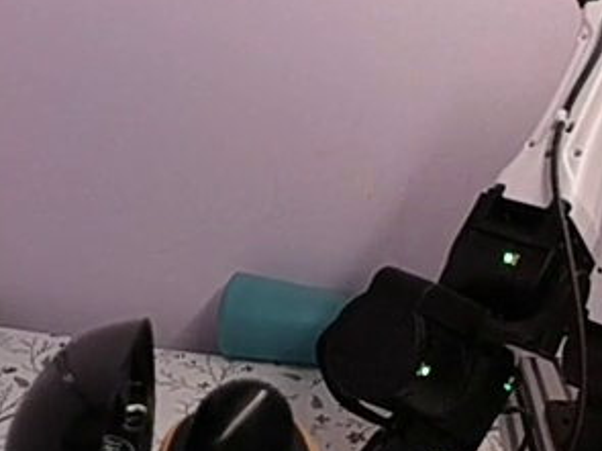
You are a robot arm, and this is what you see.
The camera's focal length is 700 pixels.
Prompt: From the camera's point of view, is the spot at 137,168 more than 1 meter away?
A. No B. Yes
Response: A

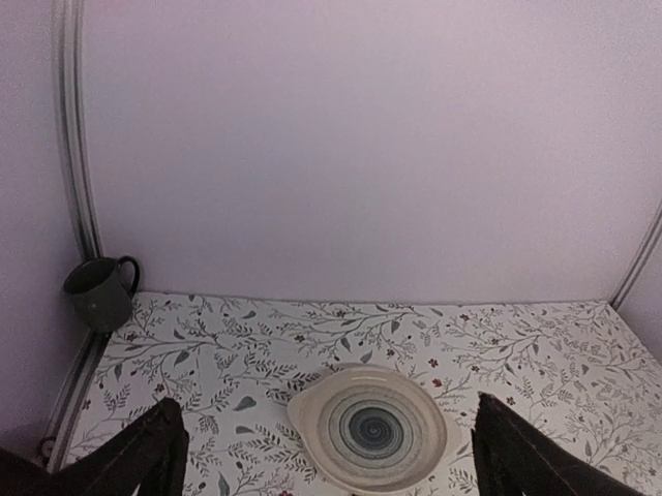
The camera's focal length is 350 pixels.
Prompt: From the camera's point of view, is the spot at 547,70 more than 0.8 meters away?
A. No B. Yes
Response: A

